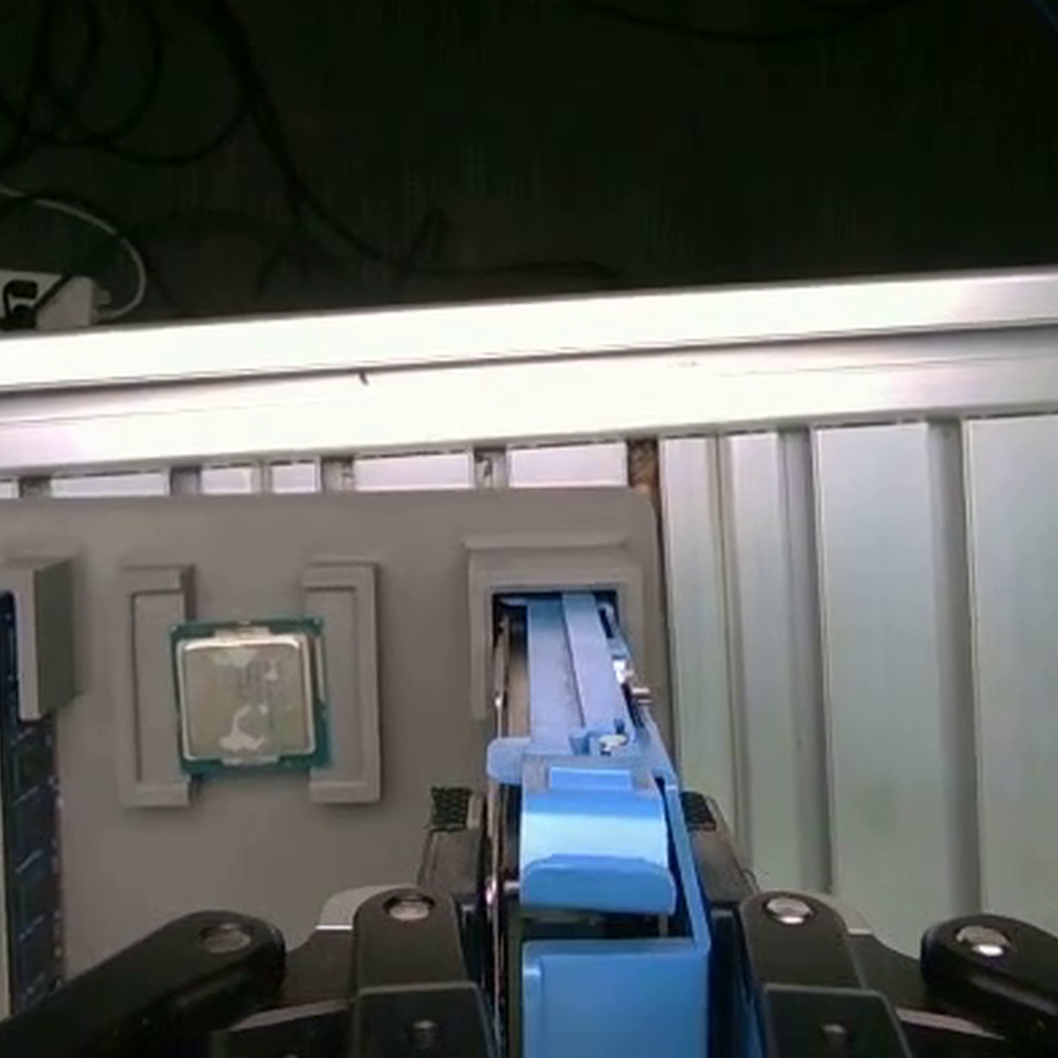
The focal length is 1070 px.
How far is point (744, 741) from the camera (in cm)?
28.0
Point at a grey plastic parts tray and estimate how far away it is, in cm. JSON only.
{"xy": [415, 598], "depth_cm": 26.8}
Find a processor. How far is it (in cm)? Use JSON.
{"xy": [249, 698], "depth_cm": 26.0}
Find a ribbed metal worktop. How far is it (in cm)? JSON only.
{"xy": [992, 658], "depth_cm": 28.1}
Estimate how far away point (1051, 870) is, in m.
0.282
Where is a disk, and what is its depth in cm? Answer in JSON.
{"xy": [577, 709], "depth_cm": 16.8}
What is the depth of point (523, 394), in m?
0.277
